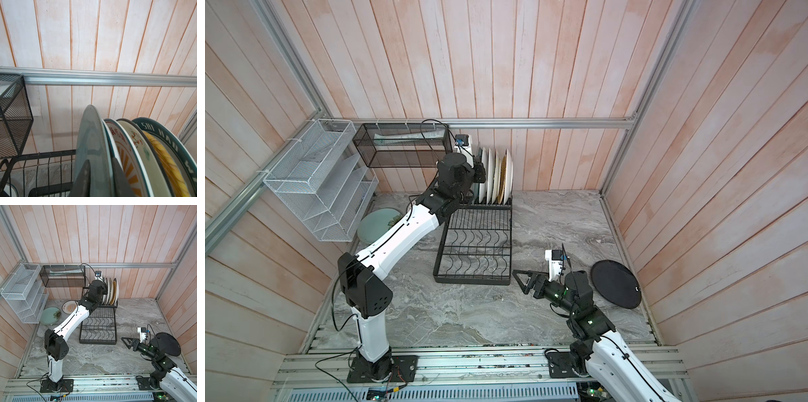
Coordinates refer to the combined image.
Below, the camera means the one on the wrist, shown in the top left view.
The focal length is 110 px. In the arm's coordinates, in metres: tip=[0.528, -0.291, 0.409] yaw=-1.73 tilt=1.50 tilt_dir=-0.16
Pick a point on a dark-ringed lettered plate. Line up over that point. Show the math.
Dark-ringed lettered plate: pixel (168, 136)
Going straight down, the gripper lands at: (99, 165)
Error right in the picture ≈ 0.093 m
Error up in the picture ≈ 0.048 m
Picture right, in the arm's axes = (cos(yaw), sin(yaw)) = (cos(-1.73), sin(-1.73)) = (-0.159, -0.987)
Picture up, in the arm's axes = (-sin(yaw), cos(yaw)) = (0.987, -0.159)
Move = error right × picture right + error up × picture up = 0.093 × (-0.159, -0.987) + 0.048 × (0.987, -0.159) = (0.033, -0.099) m
Target = tip + move = (0.528, -0.291) + (0.033, -0.099) = (0.561, -0.390) m
Distance to move = √(0.033² + (-0.099)²) = 0.104 m
Lined up already (within 0.02 m)? 0.104 ≥ 0.02, so no
